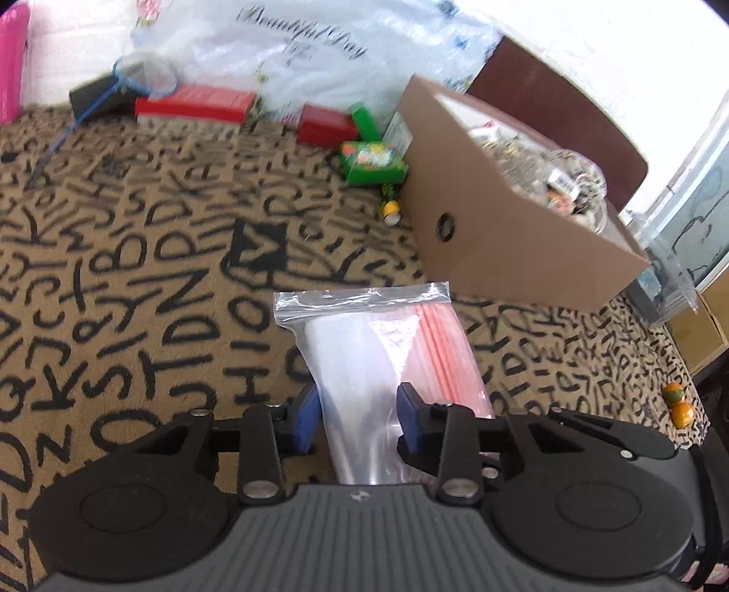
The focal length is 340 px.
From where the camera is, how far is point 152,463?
61mm

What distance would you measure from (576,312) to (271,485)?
1.464 feet

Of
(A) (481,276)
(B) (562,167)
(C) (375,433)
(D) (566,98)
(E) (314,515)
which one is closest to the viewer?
(E) (314,515)

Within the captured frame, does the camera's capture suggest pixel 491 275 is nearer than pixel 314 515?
No

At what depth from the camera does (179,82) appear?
34.1cm

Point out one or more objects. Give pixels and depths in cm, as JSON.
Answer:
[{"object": "white printed plastic bag", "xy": [310, 55], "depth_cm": 34.9}, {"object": "brown cardboard box", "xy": [515, 237], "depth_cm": 24.9}, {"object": "worktop", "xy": [137, 273], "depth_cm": 19.8}]

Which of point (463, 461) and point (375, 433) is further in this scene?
point (375, 433)

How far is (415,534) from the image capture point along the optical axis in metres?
0.047

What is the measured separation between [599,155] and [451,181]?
0.477 metres

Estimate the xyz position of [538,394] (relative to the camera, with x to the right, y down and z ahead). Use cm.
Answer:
(16.0, 7.7, 26.5)

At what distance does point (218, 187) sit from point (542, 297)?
35.3 centimetres

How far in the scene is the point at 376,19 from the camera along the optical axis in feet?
1.028

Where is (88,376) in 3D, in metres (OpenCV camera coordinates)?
(-0.154, 0.039, 0.144)

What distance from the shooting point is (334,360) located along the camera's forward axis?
0.163 m

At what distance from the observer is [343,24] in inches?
12.49

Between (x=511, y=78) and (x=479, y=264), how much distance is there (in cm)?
35.2

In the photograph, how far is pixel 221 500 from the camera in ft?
0.174

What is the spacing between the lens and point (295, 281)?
0.797 ft
